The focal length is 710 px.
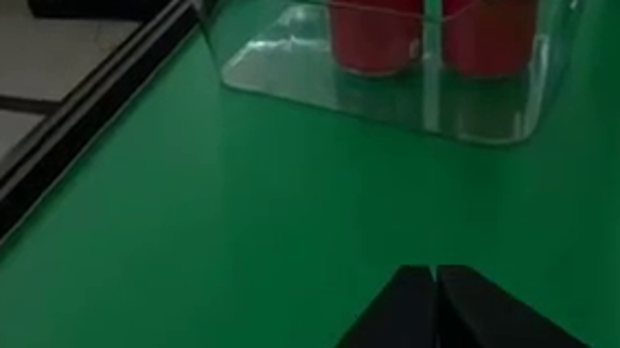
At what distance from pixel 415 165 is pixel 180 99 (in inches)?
7.14

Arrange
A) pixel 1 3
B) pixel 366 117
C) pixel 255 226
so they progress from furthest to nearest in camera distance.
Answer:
pixel 1 3, pixel 366 117, pixel 255 226

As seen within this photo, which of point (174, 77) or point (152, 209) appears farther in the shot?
point (174, 77)

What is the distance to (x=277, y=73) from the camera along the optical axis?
1.600ft

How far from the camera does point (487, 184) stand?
404 mm

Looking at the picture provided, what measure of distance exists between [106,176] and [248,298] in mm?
145

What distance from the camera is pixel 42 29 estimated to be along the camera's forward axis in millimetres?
2615

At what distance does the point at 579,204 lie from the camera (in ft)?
1.255

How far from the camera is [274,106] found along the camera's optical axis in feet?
1.612

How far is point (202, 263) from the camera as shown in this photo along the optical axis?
0.380 m

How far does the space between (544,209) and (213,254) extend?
18.2cm

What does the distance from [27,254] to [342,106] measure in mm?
210

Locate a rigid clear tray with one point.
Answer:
(231, 12)

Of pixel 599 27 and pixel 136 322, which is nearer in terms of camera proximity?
pixel 136 322

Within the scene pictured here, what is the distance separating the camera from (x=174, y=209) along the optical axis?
41.7 centimetres

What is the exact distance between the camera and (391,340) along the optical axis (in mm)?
77

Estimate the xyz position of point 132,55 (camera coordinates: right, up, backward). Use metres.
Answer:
(-0.130, 0.088, -0.536)

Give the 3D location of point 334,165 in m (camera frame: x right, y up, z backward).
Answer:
(0.015, 0.005, -0.434)
